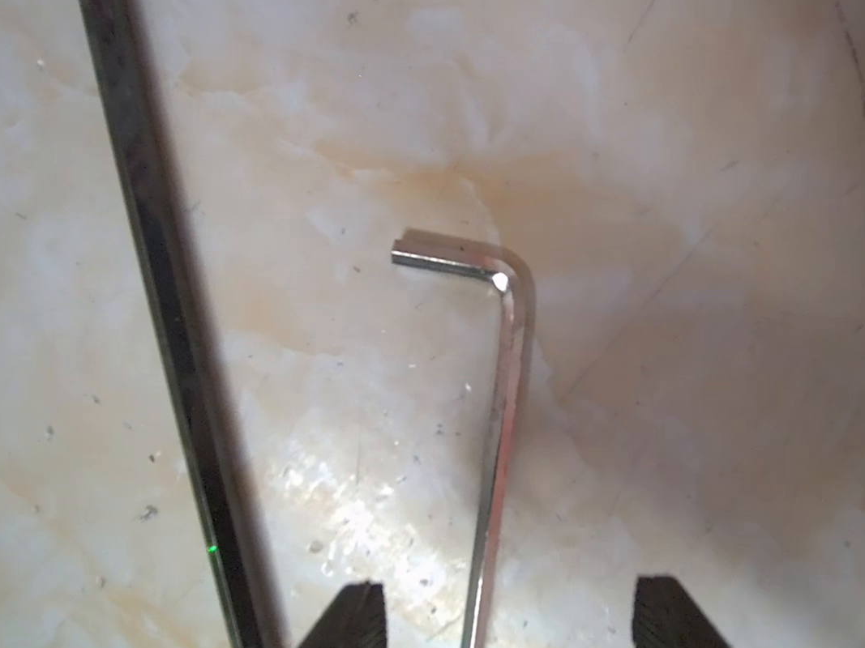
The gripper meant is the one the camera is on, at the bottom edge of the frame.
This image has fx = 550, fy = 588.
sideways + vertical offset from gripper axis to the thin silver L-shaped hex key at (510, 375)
0.1 centimeters right, 2.1 centimeters up.
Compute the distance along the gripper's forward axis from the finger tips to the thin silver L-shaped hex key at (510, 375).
About 4.4 centimeters.
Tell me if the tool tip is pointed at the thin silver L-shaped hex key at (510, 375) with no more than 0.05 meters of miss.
yes
